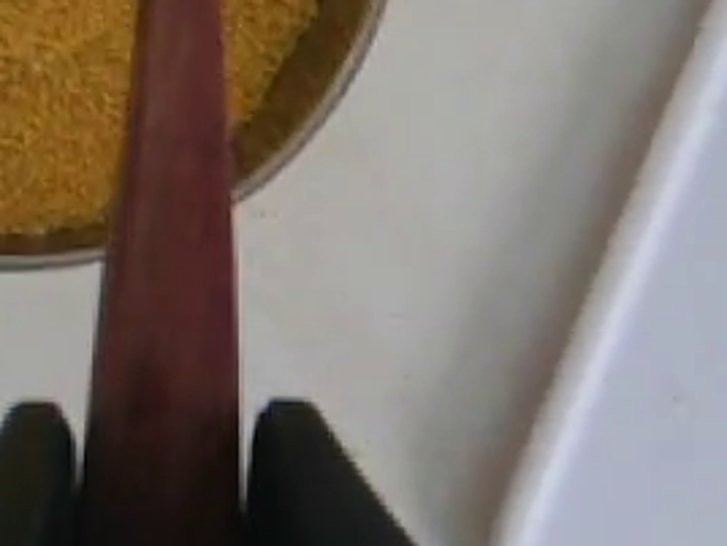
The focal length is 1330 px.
distance camera the surface at (489, 313)
A. 652 millimetres
B. 333 millimetres

B

depth from camera for the surface at (6, 313)
A. 2853 millimetres
B. 1314 millimetres
C. 279 millimetres
D. 605 millimetres

C

Which is closest to the camera between the surface at (161, 378) and the surface at (318, 150)?
A. the surface at (161, 378)
B. the surface at (318, 150)

A

